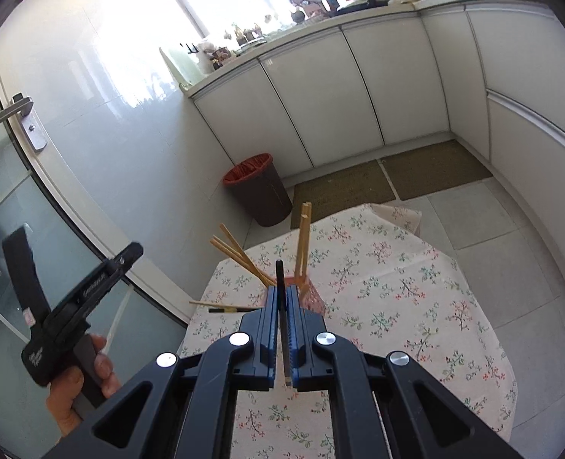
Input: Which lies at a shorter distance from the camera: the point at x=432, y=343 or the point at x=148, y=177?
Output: The point at x=432, y=343 is the nearer one.
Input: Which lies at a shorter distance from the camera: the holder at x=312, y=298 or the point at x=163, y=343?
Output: The holder at x=312, y=298 is the nearer one.
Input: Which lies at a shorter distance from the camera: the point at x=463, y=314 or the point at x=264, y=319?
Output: The point at x=264, y=319 is the nearer one.
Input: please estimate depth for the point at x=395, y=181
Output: 98.1 cm or so.
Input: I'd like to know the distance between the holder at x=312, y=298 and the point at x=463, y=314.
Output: approx 26.3 cm
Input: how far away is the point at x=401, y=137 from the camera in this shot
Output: The camera is 103.5 cm from the point at x=401, y=137.
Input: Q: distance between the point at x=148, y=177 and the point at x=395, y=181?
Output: About 102.3 cm.
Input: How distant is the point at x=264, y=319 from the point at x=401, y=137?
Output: That's roughly 123.9 cm.
